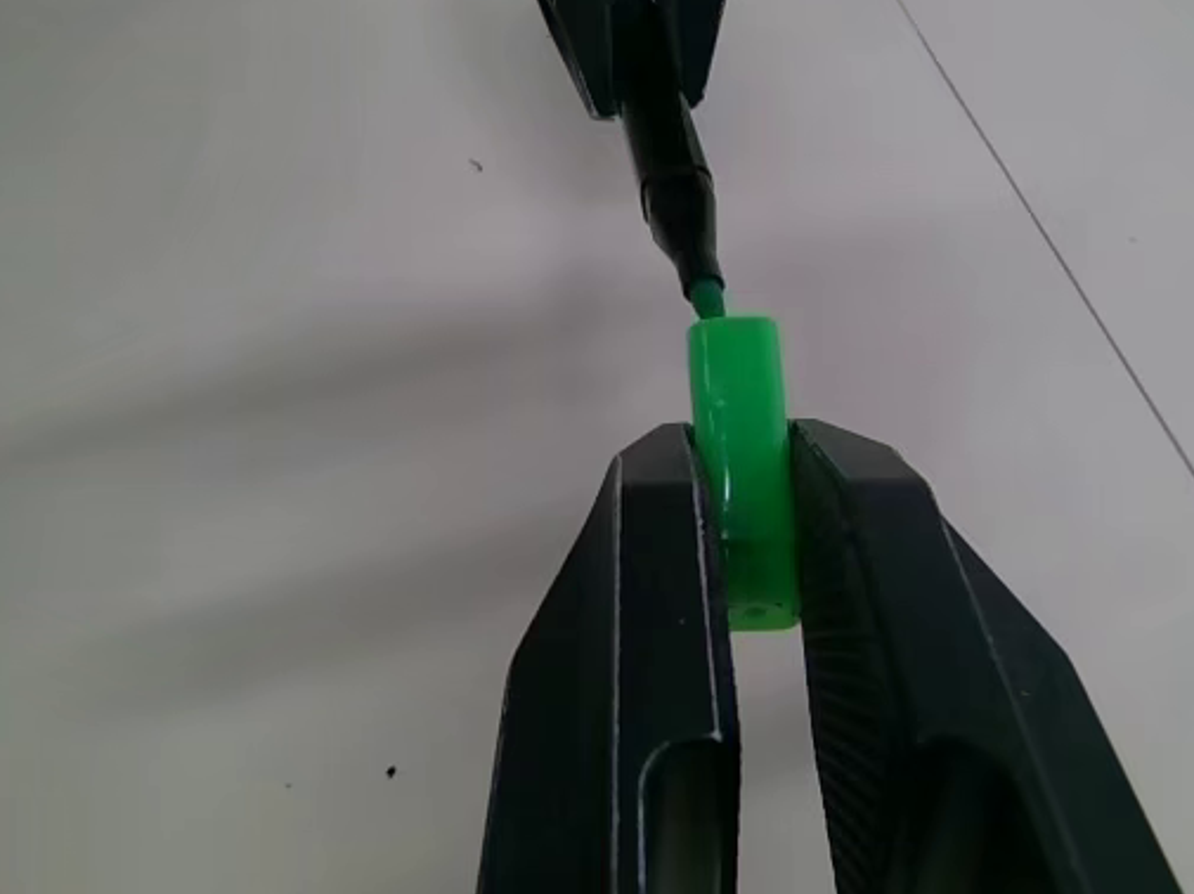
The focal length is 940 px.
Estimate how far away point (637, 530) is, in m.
0.074
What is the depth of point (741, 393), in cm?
9.8
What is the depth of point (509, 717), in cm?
6.4
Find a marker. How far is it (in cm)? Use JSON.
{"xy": [670, 195], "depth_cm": 12.6}
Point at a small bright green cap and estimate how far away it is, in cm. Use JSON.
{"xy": [745, 455], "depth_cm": 9.4}
